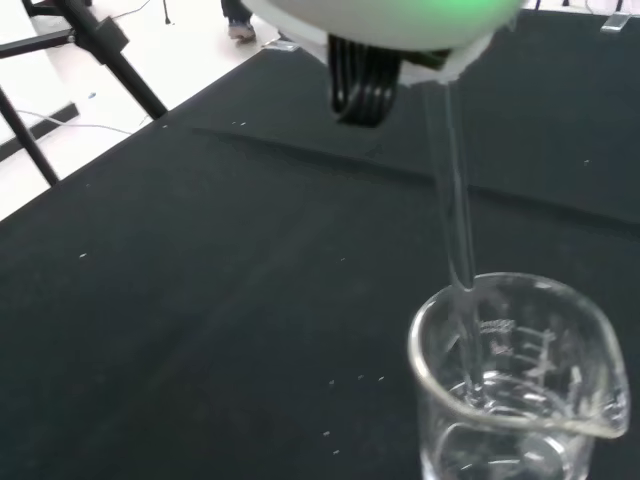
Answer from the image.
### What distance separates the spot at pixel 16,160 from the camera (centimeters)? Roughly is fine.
Estimated at 229 centimeters.

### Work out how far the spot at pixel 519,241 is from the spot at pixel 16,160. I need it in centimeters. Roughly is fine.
Close to 229 centimeters.

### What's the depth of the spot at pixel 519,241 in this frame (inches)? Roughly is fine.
Estimated at 15 inches.

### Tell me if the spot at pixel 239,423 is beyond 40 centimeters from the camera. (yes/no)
No.

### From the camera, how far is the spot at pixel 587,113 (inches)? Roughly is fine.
It's roughly 20 inches from the lens.

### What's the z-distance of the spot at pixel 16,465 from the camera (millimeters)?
About 318 millimeters from the camera.

